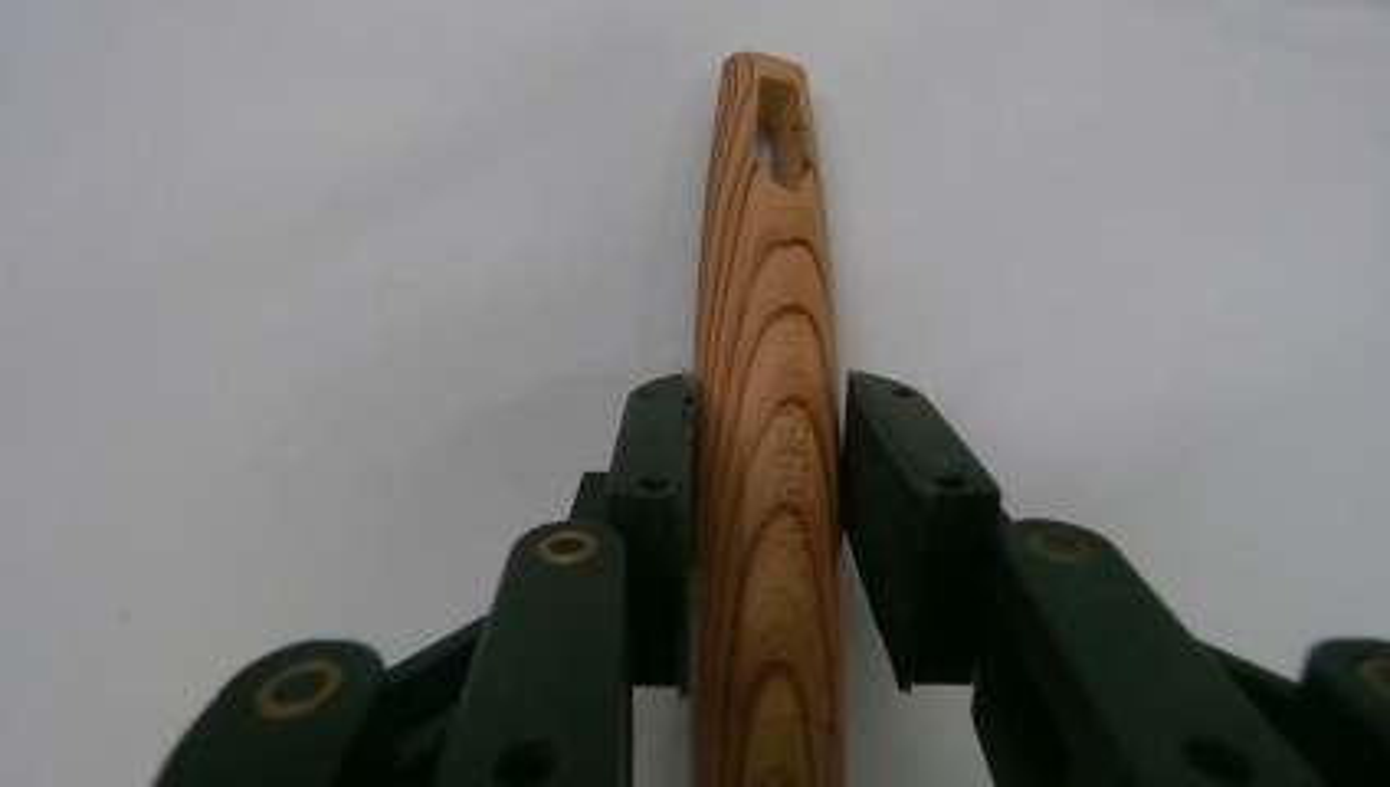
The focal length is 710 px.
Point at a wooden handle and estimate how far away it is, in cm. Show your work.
Location: (768, 673)
Edges: (703, 419), (834, 419)
Size in pixels = 834 - 703 = 131 px
Actual size ≈ 1.7 cm
Distance from the camera = focal length * actual size / size in pixels = 710 * 1.7 / 131 = 9.2 cm
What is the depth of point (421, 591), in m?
0.12
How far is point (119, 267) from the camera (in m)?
0.14
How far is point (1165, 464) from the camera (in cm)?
11.3
